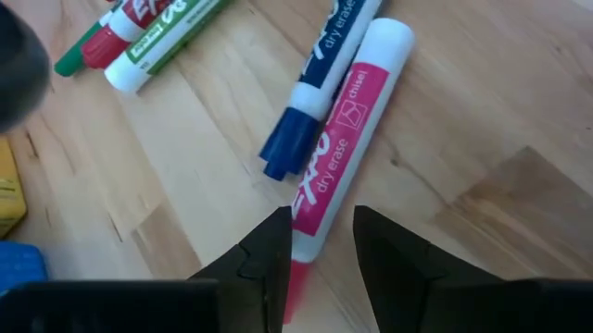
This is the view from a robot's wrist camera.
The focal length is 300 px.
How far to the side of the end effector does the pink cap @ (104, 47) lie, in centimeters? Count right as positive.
-12.5

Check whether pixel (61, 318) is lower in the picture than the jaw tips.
yes

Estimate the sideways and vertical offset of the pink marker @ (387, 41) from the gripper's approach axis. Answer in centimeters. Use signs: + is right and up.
(2.1, 6.2)

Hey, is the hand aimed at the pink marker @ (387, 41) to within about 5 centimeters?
no

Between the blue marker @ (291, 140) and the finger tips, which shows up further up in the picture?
the blue marker @ (291, 140)

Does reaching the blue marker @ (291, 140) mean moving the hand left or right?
left

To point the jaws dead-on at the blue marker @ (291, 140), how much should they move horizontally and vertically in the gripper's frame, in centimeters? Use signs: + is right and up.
(-1.3, 2.7)

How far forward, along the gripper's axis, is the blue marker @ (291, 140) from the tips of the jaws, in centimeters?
1.6

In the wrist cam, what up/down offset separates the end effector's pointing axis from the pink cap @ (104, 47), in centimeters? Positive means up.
6.3

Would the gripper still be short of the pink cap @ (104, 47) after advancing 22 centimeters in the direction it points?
no

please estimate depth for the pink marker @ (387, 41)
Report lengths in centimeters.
10.5

